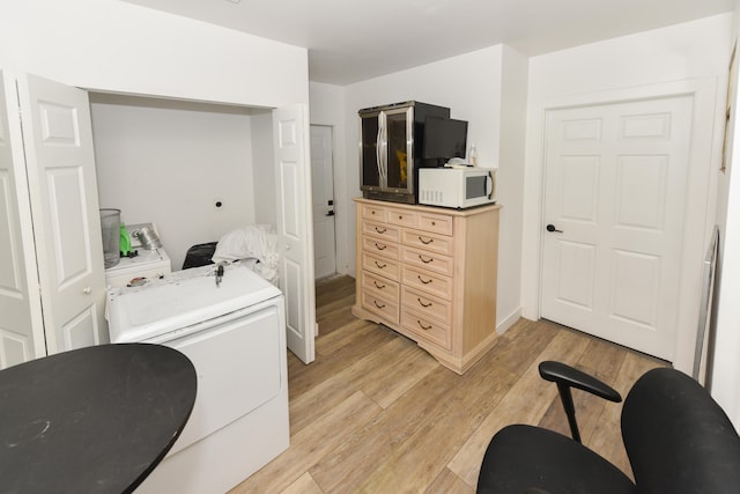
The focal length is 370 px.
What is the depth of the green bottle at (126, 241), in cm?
276.8
